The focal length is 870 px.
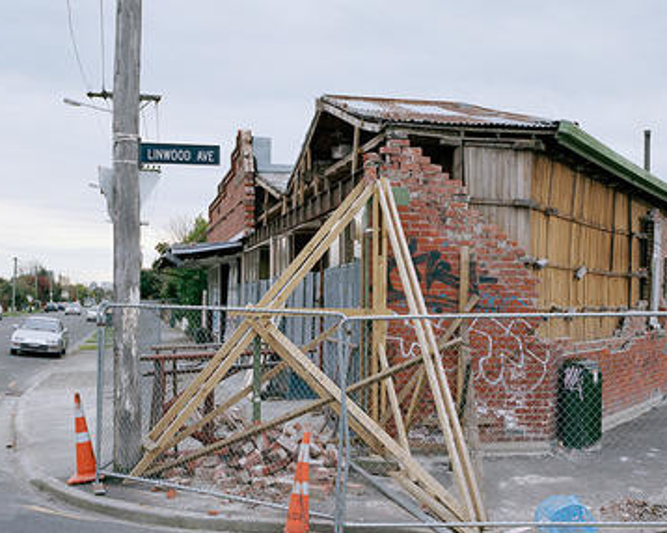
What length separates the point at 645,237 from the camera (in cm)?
1744

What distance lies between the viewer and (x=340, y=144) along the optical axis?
50.1 ft

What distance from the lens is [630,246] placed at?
16.7m

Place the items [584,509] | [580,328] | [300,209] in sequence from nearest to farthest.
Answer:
[584,509], [580,328], [300,209]

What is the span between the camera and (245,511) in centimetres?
805

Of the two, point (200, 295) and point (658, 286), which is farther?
point (200, 295)

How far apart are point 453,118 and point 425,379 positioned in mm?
3598

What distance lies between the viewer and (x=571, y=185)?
13294 millimetres

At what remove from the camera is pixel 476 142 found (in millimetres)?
11484

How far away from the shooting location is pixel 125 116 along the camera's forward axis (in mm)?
9486

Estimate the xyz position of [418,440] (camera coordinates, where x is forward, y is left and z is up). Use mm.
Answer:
(10490, -1010, -2046)

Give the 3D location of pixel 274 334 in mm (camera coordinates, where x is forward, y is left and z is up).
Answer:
(8712, 571, -659)

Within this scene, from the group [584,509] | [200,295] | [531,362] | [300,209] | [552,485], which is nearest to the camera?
[584,509]

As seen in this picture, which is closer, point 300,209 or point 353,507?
point 353,507

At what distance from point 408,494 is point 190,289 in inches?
1402

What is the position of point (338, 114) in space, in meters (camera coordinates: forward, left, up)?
(12.48, -0.07, 2.19)

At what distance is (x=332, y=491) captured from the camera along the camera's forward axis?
8.68 m

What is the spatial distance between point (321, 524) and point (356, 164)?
241 inches

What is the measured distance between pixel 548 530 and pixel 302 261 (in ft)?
13.4

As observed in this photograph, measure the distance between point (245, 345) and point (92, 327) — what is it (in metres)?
54.2

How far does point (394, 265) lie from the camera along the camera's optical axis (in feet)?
36.3

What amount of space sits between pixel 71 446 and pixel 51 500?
9.65 feet

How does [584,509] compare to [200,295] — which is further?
[200,295]
